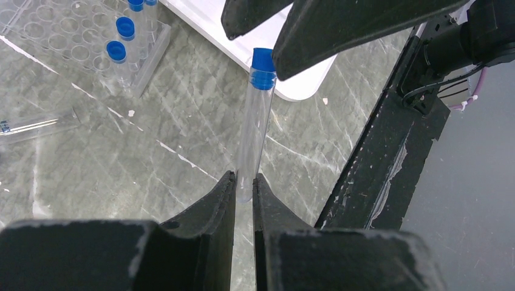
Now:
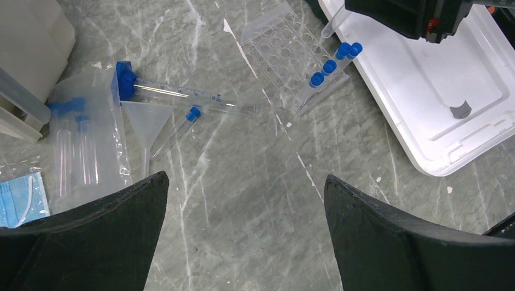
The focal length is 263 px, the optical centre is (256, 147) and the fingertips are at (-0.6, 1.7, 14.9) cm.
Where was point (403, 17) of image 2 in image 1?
out of view
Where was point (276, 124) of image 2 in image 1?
[115, 120]
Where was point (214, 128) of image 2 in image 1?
[31, 165]
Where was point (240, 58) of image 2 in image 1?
[13, 54]
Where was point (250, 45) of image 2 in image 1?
[13, 31]
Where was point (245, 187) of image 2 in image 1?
[115, 210]
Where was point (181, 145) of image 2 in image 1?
out of view
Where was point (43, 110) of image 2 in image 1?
out of view
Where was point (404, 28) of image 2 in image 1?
out of view
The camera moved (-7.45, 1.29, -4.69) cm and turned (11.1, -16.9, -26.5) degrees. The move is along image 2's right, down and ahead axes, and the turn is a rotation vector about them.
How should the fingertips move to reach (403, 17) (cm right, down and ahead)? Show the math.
Same point in image 1: out of view, so can't triangulate
Depth: about 21.8 cm
Right of the camera: about 12.3 cm
Down from the camera: about -10.9 cm
Offset = (right, down, depth) - fingertips = (12.3, -10.9, 21.8) - (-0.6, 1.7, 14.9) = (12.9, -12.6, 6.9) cm
Would closing now pinch that exact spot? no
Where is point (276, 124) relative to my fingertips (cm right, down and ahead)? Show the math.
Same point in image 1: (115, 120)
Lens distortion: small
Corrected for the turn = (115, 120) rotated by (-11.1, 16.9, 26.5) degrees = (215, 133)
Disparity in x = 215 - 276 = -61 px
Pixels from centre = 215 - 256 = -41 px
Depth = (focal length * move right - pixels from centre * move ahead) / disparity = (263 * (-7.45) - (-41) * (-4.69)) / (-61) = (-1959.35 - 192.29) / (-61) = -2151.64 / (-61) = 35.3 cm
Right of the camera = (x - centre x) * depth / focal length = (276 - 256) * 35.3 / 263 = 2.7 cm
Down from the camera = (y - centre y) * depth / focal length = (124 - 147) * 35.3 / 263 = -3.1 cm
Offset = (right, down, depth) - fingertips = (2.7, -3.1, 35.3) - (-0.6, 1.7, 14.9) = (3.3, -4.8, 20.4) cm
Would closing now pinch that exact spot? no
